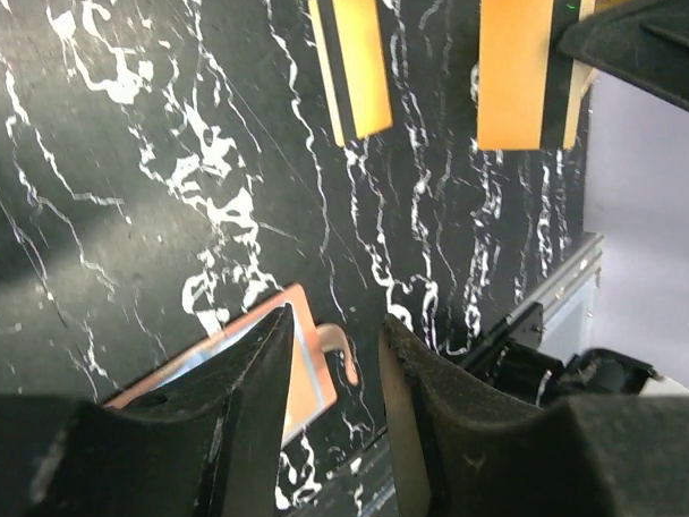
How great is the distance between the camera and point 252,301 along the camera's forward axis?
26.9 cm

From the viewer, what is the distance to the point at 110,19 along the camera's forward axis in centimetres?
18.8

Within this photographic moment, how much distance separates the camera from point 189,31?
8.30 inches

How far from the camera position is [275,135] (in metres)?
0.26

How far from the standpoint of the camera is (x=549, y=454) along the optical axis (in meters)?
0.04

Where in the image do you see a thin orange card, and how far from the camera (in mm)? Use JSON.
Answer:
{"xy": [516, 68], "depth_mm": 240}

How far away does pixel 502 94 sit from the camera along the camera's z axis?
249mm

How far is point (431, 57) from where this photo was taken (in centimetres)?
33.0

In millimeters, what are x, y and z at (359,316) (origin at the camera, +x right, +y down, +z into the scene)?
(12, 45, 339)

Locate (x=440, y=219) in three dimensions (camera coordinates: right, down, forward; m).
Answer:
(0.082, -0.033, 0.382)

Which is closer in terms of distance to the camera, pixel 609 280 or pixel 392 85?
pixel 392 85

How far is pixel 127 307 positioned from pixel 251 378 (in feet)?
0.52

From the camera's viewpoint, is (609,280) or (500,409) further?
(609,280)

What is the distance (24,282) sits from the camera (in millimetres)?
187

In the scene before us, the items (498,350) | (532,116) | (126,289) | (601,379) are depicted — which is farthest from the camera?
(498,350)

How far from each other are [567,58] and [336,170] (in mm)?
143

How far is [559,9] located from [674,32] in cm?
5.2

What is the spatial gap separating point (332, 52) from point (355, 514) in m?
0.38
